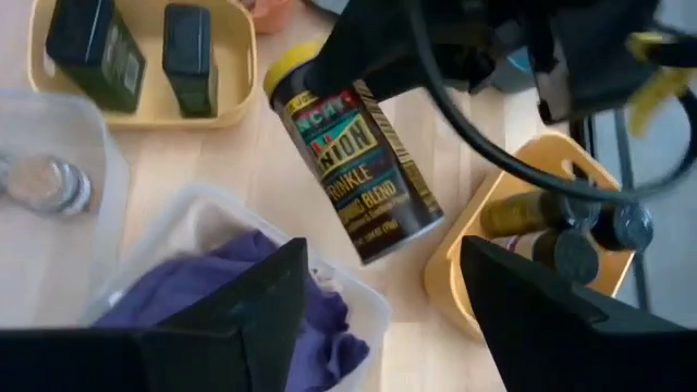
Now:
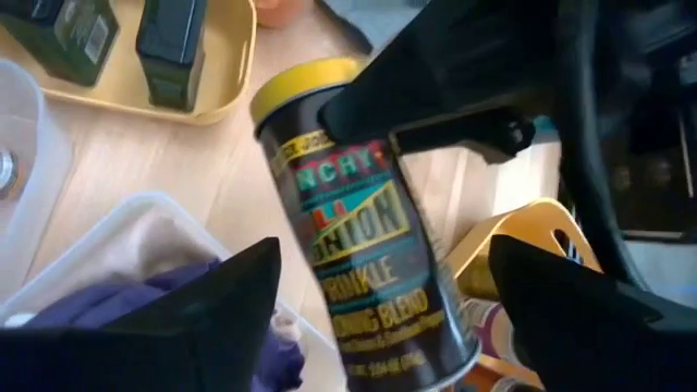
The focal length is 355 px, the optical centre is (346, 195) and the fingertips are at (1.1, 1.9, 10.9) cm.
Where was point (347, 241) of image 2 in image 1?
[335, 158]
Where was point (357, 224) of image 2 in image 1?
[341, 146]
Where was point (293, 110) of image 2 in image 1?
[288, 82]
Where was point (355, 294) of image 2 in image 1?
[347, 191]
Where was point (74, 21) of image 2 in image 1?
[114, 60]
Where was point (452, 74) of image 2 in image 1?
[383, 31]
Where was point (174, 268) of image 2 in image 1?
[225, 242]
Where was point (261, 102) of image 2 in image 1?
[268, 80]
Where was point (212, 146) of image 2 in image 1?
[239, 143]
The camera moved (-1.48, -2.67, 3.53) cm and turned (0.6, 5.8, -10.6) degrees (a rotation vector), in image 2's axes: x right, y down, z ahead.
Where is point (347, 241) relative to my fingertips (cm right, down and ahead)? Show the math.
Same point in image 1: (335, 158)
Lens distortion: small
With the camera's turn undone = (335, 158) rotated by (-0.6, -5.8, 10.6) degrees = (306, 157)
Shift in y = 157 − 241 = -84 px
Pixels from centre = 157 − 195 = -38 px
Depth = (focal length × move down − pixels from centre × move ahead) / shift = (355 × (-2.67) − (-38) × 3.53) / (-84) = (-947.85 − (-134.14)) / (-84) = -813.71 / (-84) = 9.7 cm
Right of the camera = (x − centre x) × depth / focal length = (347 − 346) × 9.7 / 355 = 0.0 cm
Down from the camera = (y − centre y) × depth / focal length = (241 − 195) × 9.7 / 355 = 1.3 cm
Offset = (right, down, depth) − fingertips = (0.0, 1.3, 9.7) − (1.1, 1.9, 10.9) = (-1.1, -0.6, -1.2) cm
Between the fingers? maybe
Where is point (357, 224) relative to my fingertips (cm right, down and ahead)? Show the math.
Same point in image 1: (341, 146)
Lens distortion: small
With the camera's turn undone = (341, 146) rotated by (-0.6, -5.8, 10.6) degrees = (314, 146)
Shift in y = 146 − 224 = -78 px
Pixels from centre = 146 − 195 = -49 px
Depth = (focal length × move down − pixels from centre × move ahead) / shift = (355 × (-2.67) − (-49) × 3.53) / (-78) = (-947.85 − (-172.97)) / (-78) = -774.88 / (-78) = 9.9 cm
Right of the camera = (x − centre x) × depth / focal length = (357 − 346) × 9.9 / 355 = 0.3 cm
Down from the camera = (y − centre y) × depth / focal length = (224 − 195) × 9.9 / 355 = 0.8 cm
Offset = (right, down, depth) − fingertips = (0.3, 0.8, 9.9) − (1.1, 1.9, 10.9) = (-0.8, -1.1, -1.0) cm
Between the fingers? maybe
